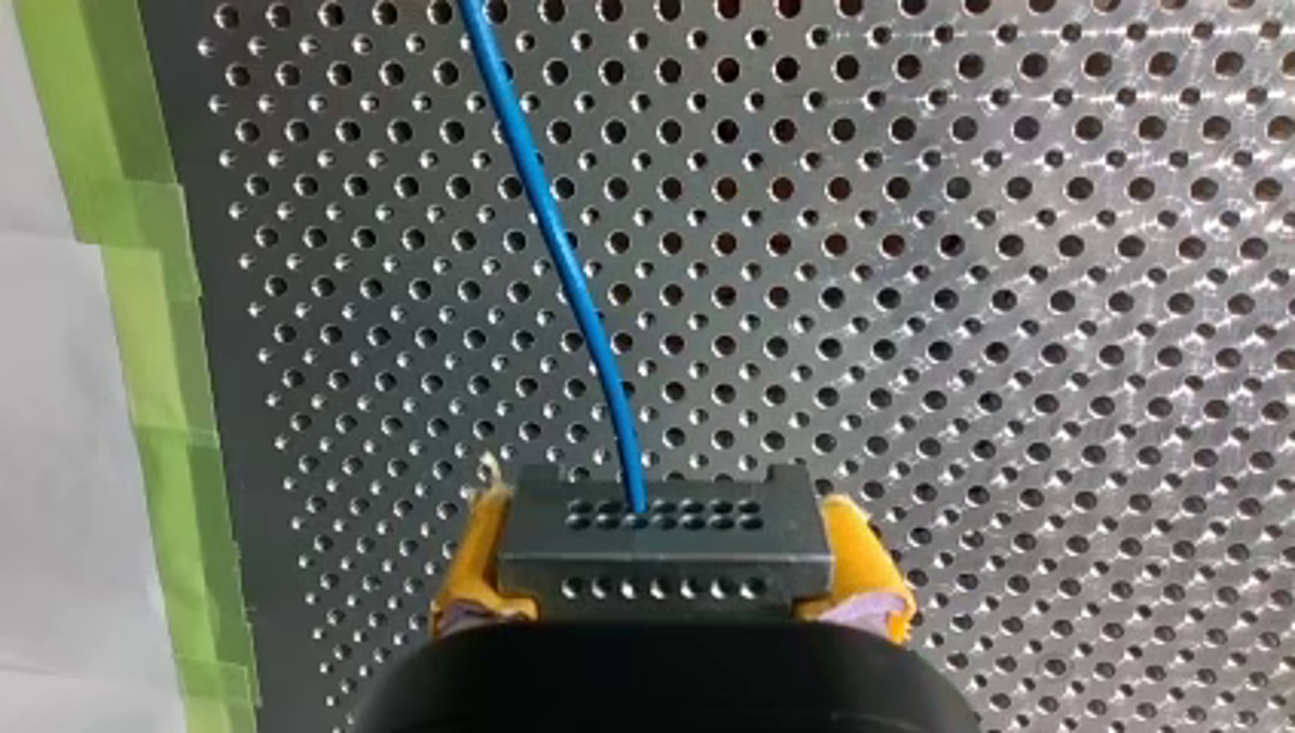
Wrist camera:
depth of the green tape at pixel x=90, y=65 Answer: roughly 347 mm
